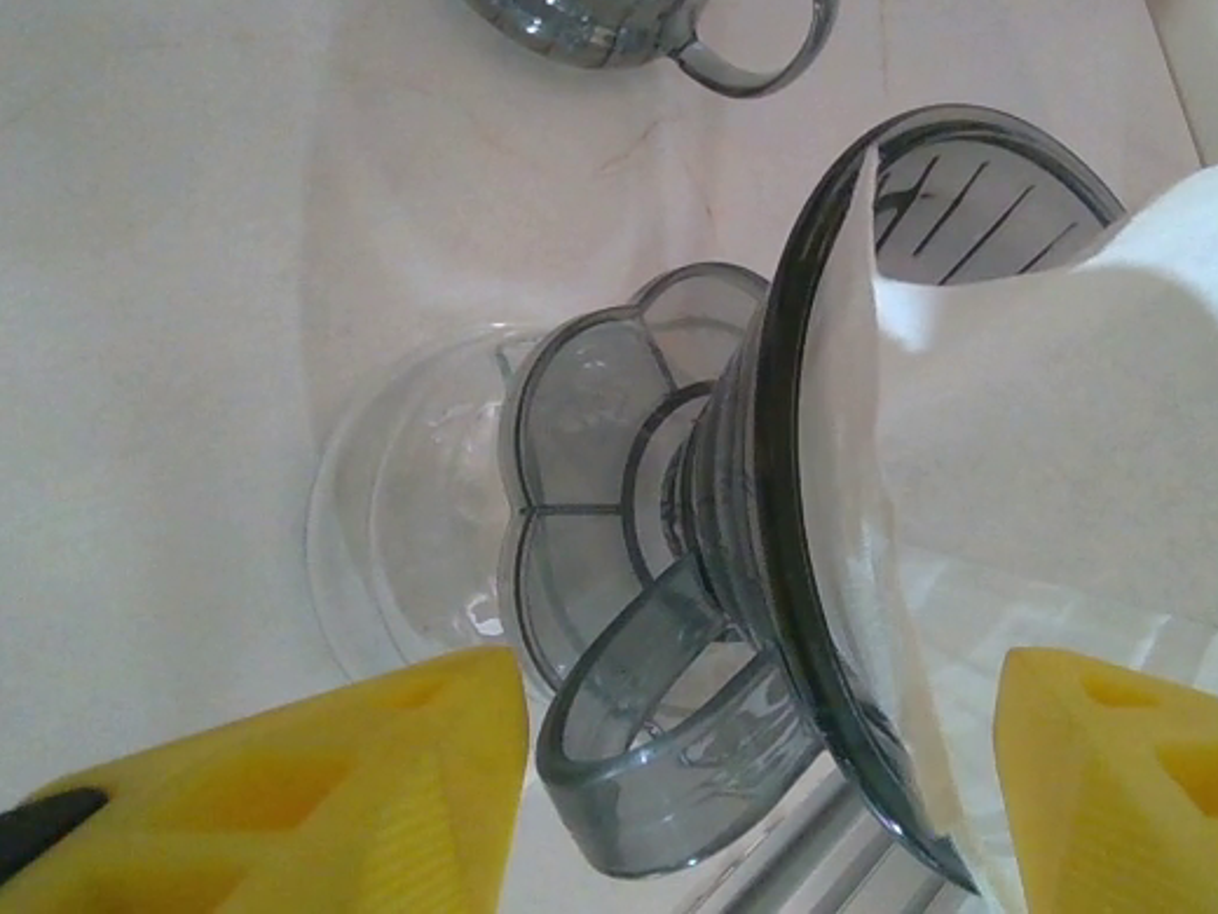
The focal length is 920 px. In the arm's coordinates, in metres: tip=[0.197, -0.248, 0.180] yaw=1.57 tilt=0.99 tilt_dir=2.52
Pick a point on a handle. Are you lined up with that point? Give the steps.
Handle: pixel (649, 795)
Spot straight below the gripper: (727, 691)
Gap right in the picture ≈ -0.005 m
Gap up in the picture ≈ -0.010 m
Picture right, in the arm's axes = (cos(yaw), sin(yaw)) = (cos(1.57), sin(1.57)) = (0.001, 1.000)
Picture up, in the arm's axes = (-sin(yaw), cos(yaw)) = (-1.000, 0.001)
Move = gap right × picture right + gap up × picture up = -0.005 × (0.001, 1.000) + (-0.010) × (-1.000, 0.001) = (0.010, -0.005) m
Target = tip + move = (0.197, -0.248) + (0.010, -0.005) = (0.207, -0.253) m
Distance to move = √(0.010² + (-0.005)²) = 0.011 m
Lined up (within 0.02 m)? 0.011 < 0.02, so yes
